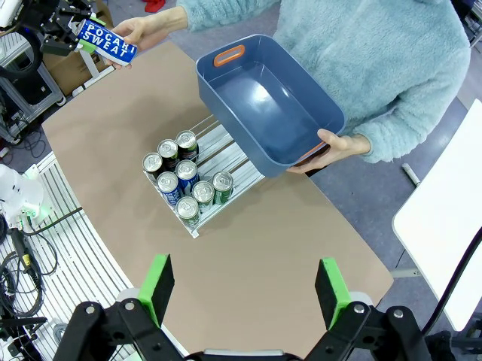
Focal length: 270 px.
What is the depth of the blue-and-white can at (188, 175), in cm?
62.5
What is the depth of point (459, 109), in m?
2.201
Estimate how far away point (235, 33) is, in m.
2.086
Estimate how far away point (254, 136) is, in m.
0.567
